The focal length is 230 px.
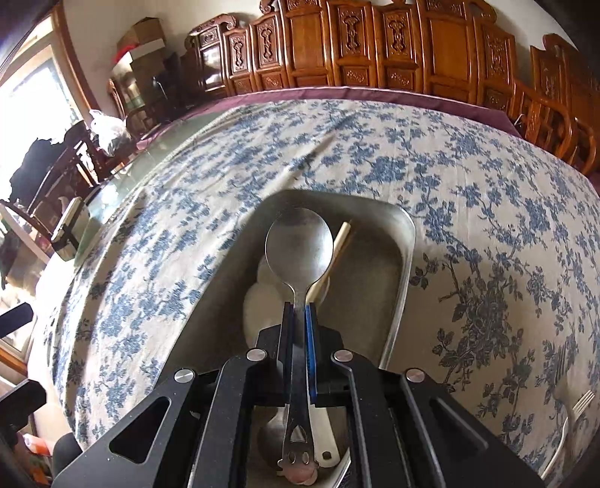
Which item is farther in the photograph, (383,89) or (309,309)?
(383,89)

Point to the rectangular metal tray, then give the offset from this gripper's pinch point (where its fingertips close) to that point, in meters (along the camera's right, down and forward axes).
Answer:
(407, 240), offset (0.075, -0.045, 0.021)

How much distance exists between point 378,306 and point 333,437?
0.102m

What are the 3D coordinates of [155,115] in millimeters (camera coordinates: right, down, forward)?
(-1007, -972, 1174)

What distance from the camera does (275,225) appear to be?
14.6cm

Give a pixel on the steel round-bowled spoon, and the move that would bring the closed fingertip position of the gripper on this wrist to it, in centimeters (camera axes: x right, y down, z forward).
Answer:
[299, 240], offset (-0.1, -4.4, 1.3)

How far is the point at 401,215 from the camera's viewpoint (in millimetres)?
149

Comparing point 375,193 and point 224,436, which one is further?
point 375,193

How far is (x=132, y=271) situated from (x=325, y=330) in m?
0.279

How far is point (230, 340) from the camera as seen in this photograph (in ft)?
0.543

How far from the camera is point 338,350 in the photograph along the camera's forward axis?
0.081 metres

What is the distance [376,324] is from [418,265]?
66 mm

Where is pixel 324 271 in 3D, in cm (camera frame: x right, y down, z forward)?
(1.5, 1.1, 13.6)

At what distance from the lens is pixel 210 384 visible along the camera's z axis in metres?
0.067

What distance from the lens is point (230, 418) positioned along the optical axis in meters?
0.049

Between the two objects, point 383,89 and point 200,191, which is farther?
point 383,89

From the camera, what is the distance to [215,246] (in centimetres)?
24.1

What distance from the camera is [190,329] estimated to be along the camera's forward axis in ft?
0.436

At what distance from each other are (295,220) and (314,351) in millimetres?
85
